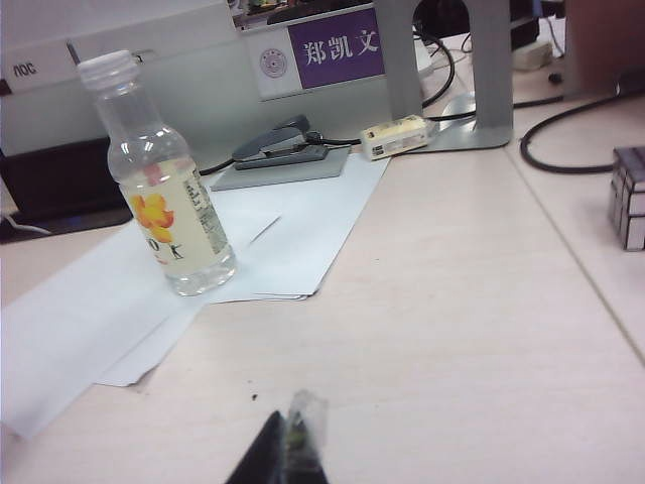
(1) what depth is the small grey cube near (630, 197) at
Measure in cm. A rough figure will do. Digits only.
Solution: 31
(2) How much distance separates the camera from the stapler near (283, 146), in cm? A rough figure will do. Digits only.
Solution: 63
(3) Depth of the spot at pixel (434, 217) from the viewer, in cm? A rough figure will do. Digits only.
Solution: 43
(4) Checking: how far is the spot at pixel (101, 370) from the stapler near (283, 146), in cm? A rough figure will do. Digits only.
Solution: 37
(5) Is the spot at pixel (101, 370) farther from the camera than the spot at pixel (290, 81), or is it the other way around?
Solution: spot at pixel (290, 81)
